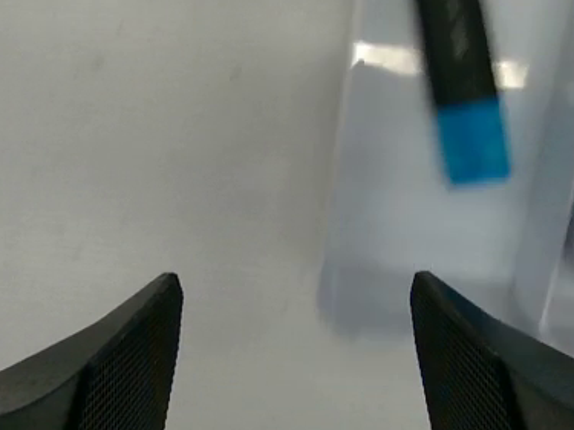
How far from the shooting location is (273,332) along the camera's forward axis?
27.5cm

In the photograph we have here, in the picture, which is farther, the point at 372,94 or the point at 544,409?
the point at 372,94

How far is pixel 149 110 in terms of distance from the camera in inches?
10.03

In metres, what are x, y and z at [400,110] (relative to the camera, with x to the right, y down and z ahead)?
(0.047, -0.043, 0.247)

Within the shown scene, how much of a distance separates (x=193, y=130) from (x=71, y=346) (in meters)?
0.17

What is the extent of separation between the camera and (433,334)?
12.1 cm

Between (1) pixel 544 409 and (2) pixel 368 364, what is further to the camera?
(2) pixel 368 364

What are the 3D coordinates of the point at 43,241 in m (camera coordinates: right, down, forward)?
(-0.108, 0.012, 0.271)

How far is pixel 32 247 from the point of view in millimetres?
272

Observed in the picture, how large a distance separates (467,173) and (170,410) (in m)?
0.17

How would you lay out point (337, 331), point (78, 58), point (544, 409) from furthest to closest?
point (337, 331)
point (78, 58)
point (544, 409)

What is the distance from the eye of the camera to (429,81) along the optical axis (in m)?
0.24

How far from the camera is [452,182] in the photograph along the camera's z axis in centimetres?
24.1

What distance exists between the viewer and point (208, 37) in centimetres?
24.6

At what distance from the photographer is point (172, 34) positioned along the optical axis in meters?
0.25

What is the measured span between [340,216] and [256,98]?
0.201 ft

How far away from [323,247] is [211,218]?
0.05 m

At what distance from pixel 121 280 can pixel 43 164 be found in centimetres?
6.1

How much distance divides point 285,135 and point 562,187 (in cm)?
11.1

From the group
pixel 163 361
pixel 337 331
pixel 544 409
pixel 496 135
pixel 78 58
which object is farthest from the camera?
pixel 337 331

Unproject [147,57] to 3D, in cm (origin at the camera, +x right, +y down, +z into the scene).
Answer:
(-5.8, -6.5, 25.0)

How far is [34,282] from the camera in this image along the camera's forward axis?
0.904ft

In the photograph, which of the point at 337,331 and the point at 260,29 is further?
the point at 337,331
